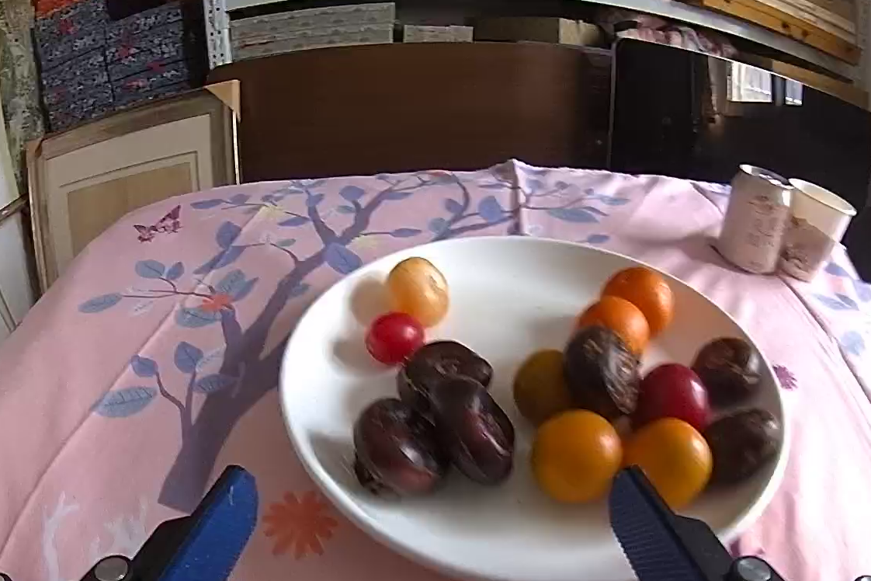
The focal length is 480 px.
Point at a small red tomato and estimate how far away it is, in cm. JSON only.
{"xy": [394, 338], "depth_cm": 24.8}
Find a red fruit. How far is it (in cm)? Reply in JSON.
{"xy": [671, 394], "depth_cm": 19.1}
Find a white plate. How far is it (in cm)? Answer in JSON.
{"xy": [516, 554], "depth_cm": 16.1}
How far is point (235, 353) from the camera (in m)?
0.280
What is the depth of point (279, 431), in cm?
22.9
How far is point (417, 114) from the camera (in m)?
0.998
